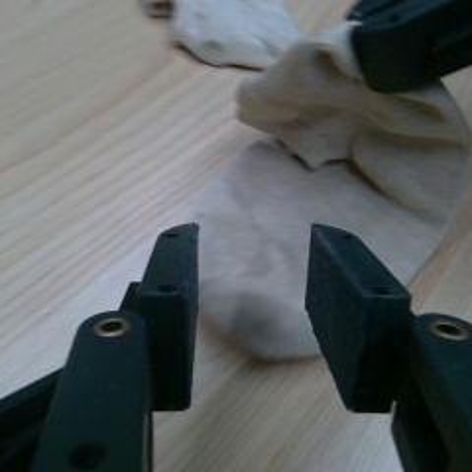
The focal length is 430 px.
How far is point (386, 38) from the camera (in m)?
0.105
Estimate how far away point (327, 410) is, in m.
0.127
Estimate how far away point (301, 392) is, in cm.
13.0
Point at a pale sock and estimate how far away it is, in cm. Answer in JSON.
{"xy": [235, 32], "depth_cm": 21.9}
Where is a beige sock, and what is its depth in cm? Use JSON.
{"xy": [372, 179], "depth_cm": 17.3}
